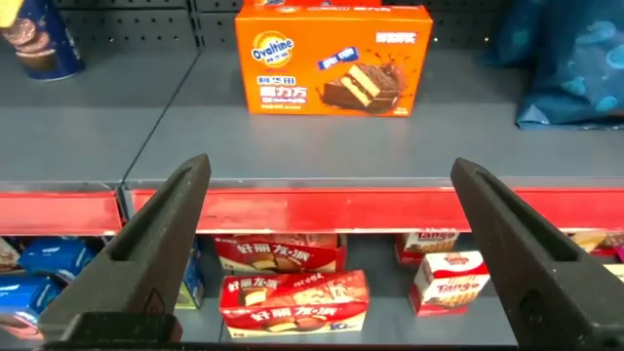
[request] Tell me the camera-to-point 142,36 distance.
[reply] 19.2 in
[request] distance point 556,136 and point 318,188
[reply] 9.7 in
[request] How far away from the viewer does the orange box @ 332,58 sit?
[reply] 12.9 in
